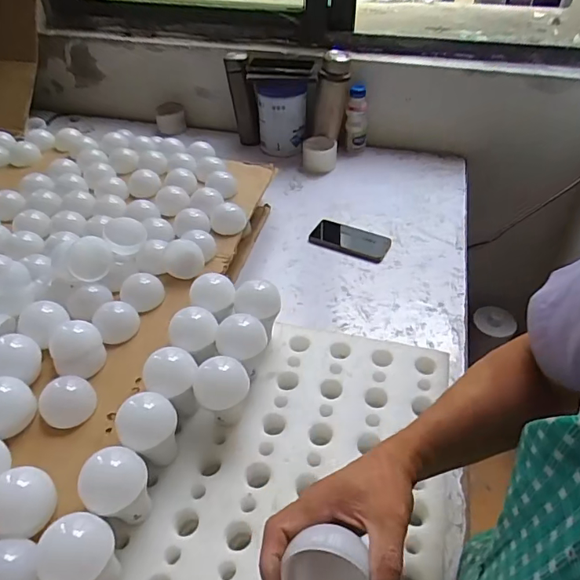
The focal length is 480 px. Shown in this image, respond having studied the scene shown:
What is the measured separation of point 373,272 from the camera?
0.963 m

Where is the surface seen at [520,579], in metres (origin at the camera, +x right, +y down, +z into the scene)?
(0.145, 0.182, 0.301)

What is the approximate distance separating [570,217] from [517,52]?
0.448 m

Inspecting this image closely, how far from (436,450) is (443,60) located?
46.10 inches

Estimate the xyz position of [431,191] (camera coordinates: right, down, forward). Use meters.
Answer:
(0.346, -0.242, 1.174)

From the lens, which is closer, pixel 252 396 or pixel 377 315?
pixel 252 396

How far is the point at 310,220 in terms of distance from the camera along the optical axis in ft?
3.675

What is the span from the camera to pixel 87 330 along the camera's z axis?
659 millimetres

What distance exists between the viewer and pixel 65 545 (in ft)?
1.440

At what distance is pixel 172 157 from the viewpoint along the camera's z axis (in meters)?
1.054

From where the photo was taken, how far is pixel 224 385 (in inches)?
22.31

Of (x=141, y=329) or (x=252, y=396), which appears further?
(x=141, y=329)

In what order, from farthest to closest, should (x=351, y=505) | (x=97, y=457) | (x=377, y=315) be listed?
(x=377, y=315) > (x=97, y=457) > (x=351, y=505)

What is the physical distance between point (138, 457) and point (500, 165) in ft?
3.885

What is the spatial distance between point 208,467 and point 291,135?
3.175 feet

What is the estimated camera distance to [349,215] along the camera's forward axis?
109.1 centimetres

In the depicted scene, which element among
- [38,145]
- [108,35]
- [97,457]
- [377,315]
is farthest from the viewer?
[108,35]

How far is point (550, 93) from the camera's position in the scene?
1.201 m

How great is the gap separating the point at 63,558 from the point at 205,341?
0.937ft

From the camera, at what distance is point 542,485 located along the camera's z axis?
30.7 centimetres

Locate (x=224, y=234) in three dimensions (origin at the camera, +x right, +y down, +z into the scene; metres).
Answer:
(-0.124, -0.105, 0.903)

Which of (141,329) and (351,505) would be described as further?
(141,329)

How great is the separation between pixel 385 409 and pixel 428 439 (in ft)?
0.796
